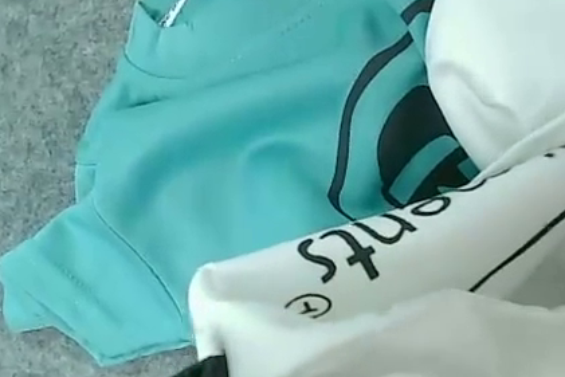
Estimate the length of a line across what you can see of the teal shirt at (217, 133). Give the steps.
Actual span ≈ 19.6 cm
Opposite edges: (0, 259), (428, 11)
Span in the image = √((428 − 0)² + (259 − 11)²) = 495 px
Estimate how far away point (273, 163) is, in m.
0.211
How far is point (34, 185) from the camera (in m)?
0.277
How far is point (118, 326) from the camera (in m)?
0.255
